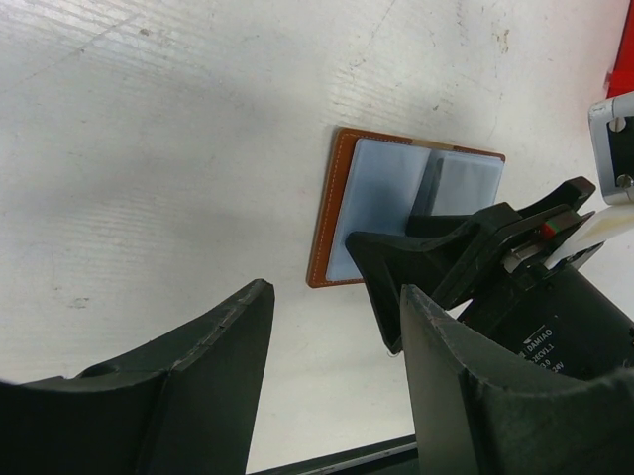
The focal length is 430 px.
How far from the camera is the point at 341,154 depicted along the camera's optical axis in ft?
0.85

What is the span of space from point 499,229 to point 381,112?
130mm

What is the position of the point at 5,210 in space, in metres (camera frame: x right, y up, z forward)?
(-0.132, 0.012, 0.191)

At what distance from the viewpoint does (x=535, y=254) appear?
17.3 centimetres

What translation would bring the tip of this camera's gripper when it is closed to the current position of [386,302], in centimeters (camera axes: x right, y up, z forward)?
(3.4, -1.9, 9.7)

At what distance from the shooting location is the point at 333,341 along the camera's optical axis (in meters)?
0.31

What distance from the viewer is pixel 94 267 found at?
0.22m

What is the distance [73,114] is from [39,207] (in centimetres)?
4.4

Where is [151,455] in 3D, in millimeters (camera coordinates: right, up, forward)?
(-24, -32, 63)

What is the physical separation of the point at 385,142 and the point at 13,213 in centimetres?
19.6

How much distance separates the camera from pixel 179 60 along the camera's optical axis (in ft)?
0.67

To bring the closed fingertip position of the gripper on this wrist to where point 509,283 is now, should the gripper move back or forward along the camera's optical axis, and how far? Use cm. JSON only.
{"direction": "forward", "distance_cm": 3.2}

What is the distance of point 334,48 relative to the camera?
238mm

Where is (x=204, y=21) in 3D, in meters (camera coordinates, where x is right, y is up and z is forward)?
(-0.052, 0.100, 0.203)

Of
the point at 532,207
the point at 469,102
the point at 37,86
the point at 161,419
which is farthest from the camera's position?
the point at 469,102

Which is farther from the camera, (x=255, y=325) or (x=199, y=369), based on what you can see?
(x=255, y=325)

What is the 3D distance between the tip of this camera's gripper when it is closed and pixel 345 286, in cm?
15.3

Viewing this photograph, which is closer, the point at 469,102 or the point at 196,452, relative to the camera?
the point at 196,452

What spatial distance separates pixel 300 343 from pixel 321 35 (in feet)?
0.64

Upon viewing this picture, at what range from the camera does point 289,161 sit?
24.8cm

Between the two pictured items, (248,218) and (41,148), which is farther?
(248,218)

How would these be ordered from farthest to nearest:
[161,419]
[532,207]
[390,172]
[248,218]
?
1. [390,172]
2. [248,218]
3. [532,207]
4. [161,419]

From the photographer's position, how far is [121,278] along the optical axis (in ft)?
0.74

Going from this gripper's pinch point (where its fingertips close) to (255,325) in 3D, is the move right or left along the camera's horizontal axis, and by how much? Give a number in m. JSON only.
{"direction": "left", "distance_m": 0.024}

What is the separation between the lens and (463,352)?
0.08 meters

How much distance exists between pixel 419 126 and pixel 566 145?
0.18 metres

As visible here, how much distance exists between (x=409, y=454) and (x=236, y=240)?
0.31m
